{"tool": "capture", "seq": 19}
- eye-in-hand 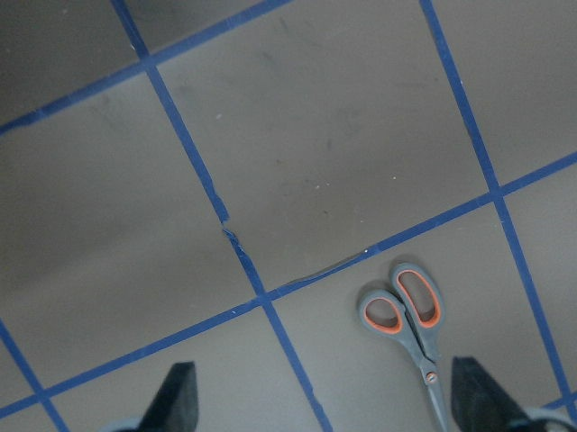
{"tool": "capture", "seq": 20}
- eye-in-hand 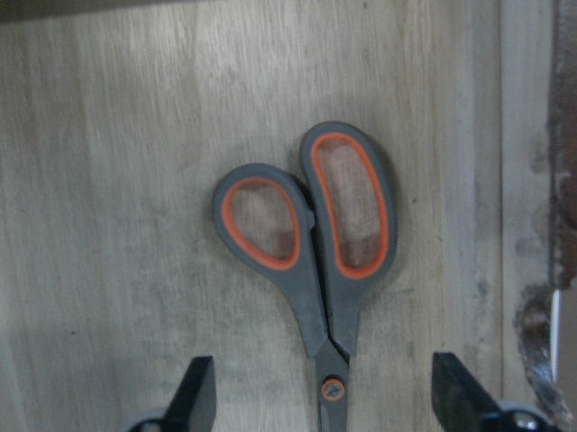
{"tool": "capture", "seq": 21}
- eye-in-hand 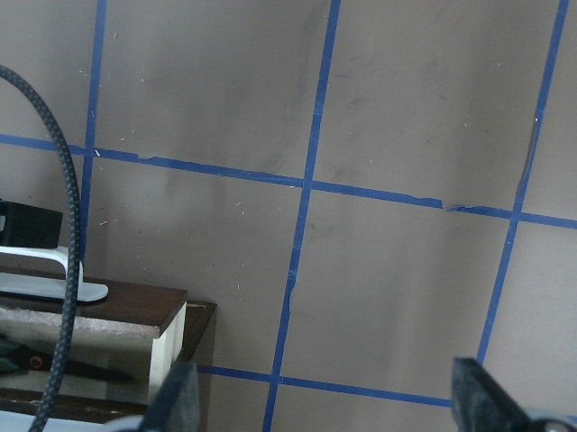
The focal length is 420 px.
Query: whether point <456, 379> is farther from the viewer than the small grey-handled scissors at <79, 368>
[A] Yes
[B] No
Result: [B]
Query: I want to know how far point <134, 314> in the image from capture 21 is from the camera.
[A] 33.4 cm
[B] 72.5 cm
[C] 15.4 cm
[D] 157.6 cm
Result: [A]
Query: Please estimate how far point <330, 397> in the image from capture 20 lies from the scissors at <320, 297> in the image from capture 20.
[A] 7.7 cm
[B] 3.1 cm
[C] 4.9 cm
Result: [C]
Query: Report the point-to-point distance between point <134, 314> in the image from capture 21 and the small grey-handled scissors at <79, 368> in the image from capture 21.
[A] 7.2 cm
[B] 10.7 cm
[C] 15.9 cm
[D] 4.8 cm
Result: [A]
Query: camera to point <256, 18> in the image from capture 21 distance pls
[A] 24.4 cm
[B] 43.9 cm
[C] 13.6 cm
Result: [B]
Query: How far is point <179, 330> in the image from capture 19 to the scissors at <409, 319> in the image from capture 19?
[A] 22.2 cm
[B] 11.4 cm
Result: [A]
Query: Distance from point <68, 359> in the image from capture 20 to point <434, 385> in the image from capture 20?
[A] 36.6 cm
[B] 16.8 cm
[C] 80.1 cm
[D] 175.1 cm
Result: [B]
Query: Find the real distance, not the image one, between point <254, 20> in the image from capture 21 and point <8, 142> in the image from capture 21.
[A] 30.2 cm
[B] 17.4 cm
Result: [A]
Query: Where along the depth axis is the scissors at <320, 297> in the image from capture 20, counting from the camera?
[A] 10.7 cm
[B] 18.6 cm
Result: [B]
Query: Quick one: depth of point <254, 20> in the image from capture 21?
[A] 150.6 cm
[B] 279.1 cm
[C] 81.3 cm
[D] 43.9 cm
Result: [D]
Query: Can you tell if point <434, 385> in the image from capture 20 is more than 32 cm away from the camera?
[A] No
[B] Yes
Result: [A]
